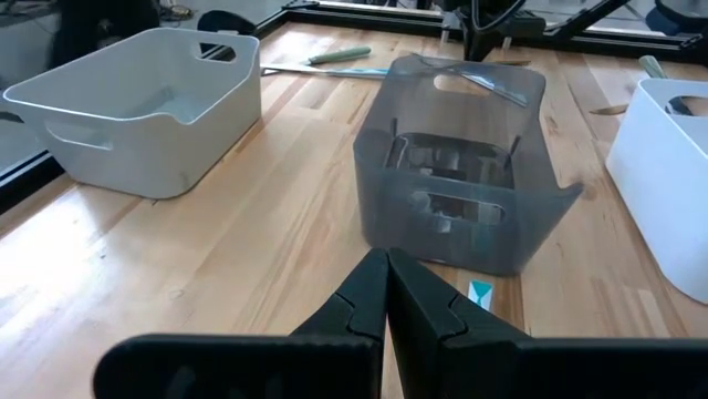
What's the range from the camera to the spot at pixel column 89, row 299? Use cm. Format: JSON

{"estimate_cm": 23.4}

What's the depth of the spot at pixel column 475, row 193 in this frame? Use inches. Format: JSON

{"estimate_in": 8.0}

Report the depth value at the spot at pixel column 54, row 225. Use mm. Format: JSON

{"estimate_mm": 281}

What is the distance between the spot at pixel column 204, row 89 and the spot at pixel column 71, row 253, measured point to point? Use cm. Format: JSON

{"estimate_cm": 24.2}

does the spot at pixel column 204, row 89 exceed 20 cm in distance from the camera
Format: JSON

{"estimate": true}

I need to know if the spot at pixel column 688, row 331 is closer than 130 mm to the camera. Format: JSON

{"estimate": false}

